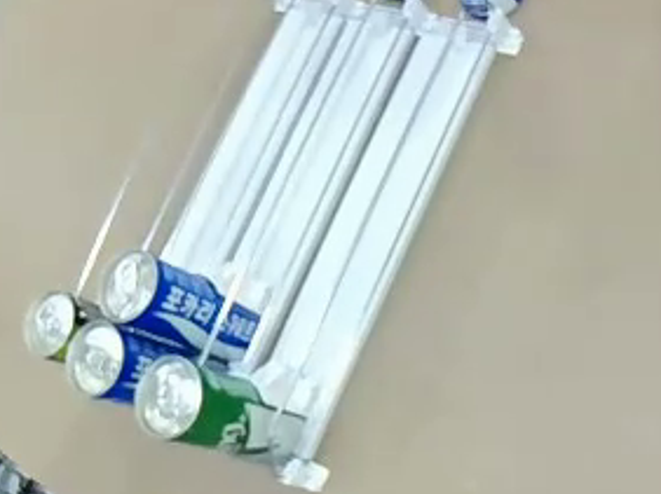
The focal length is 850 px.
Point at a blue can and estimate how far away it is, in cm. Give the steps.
Pixel: (106, 357)
Edge pixels: (96, 396), (123, 334)
Apparent size = sqrt((123 - 96)^2 + (396 - 334)^2) = 68 px
Real size ≈ 4.5 cm
Depth = focal length * real size / apparent size = 850 * 4.5 / 68 = 56.2 cm
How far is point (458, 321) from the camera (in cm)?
59.4
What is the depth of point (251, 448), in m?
0.565
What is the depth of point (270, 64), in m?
0.721
